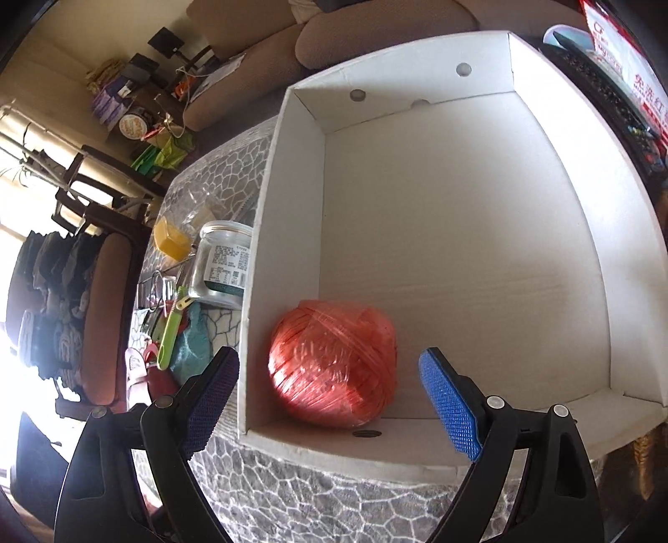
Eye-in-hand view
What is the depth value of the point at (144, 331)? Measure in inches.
about 13.1 inches

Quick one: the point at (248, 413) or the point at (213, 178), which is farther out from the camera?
the point at (213, 178)

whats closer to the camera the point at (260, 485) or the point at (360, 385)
the point at (360, 385)

